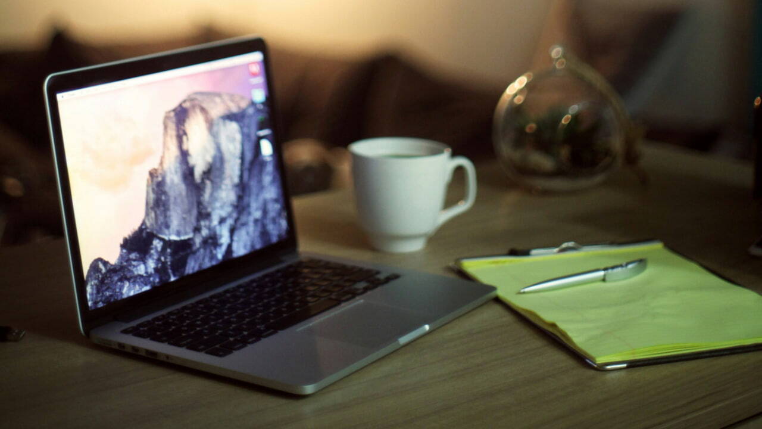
Estimate the camera's range to the laptop keyboard seen at (261, 307).
[A] 65.3 inches
[B] 38.0 inches
[B]
Is the macbook pro laptop seen at (215, 230) nearer to the camera than the glass terrarium globe seen at (558, 129), or the other way round?
[A] the glass terrarium globe
[B] the macbook pro laptop
[B]
what is distance of the white coffee mug seen at (405, 189) to the camera
[A] 22.8 inches
[B] 82.1 inches
[C] 43.3 inches
[C]
From the camera's point of view, is the clipboard metal clip seen at (571, 247) more than 70 inches away?
[A] Yes
[B] No
[B]
point (547, 135) or point (261, 183) nearer to camera
[A] point (261, 183)
[B] point (547, 135)
[A]
What's the z-distance of point (370, 276) from the camera?
[A] 25.2 inches
[B] 40.7 inches
[B]
